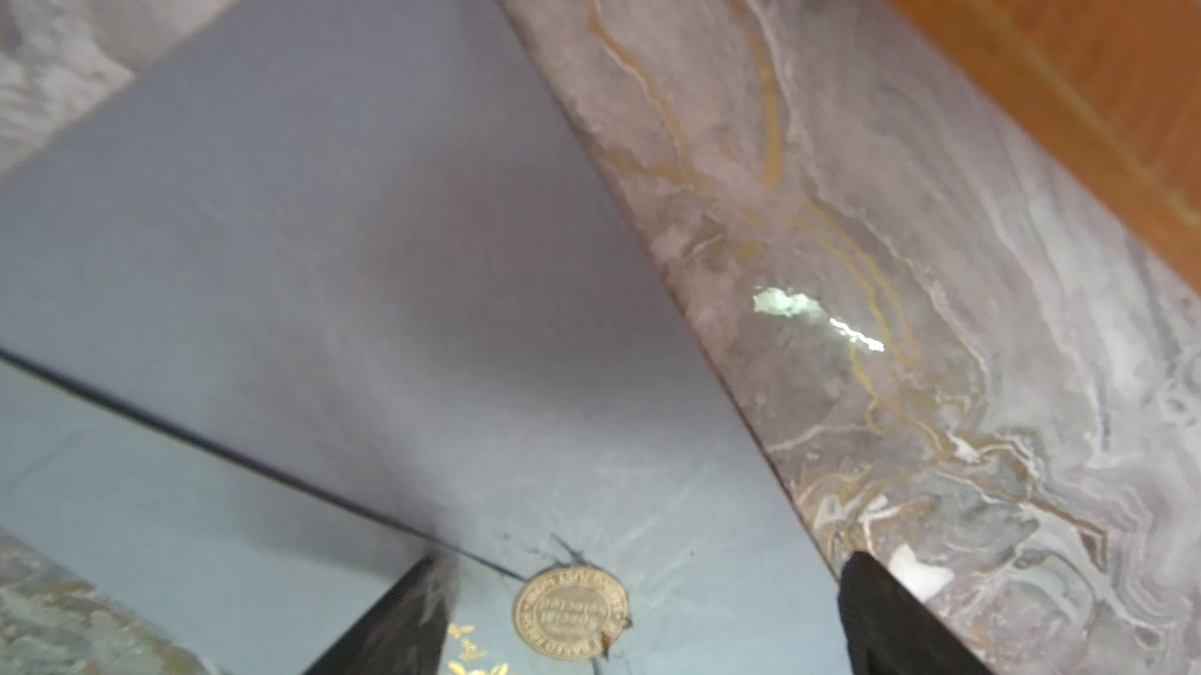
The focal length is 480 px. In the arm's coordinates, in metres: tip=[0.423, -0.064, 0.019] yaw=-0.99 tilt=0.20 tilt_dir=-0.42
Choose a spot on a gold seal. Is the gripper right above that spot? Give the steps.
Gold seal: at (572, 613)
Where the gripper would land: (640, 546)
Gap right in the picture ≈ -0.015 m
Gap up in the picture ≈ -0.016 m
Picture right, in the arm's axes = (cos(yaw), sin(yaw)) = (cos(-0.99), sin(-0.99)) = (0.549, -0.836)
Picture up, in the arm's axes = (-sin(yaw), cos(yaw)) = (0.836, 0.549)
Move = gap right · picture right + gap up · picture up = -0.015 · (0.549, -0.836) + (-0.016) · (0.836, 0.549) = (-0.022, 0.004) m
Goal = tip + move = (0.423, -0.064) + (-0.022, 0.004) = (0.401, -0.060) m
Length of the move = √((-0.022)² + 0.004²) = 0.022 m
Lined up (within 0.02 m)? 0.022 ≥ 0.02, so no
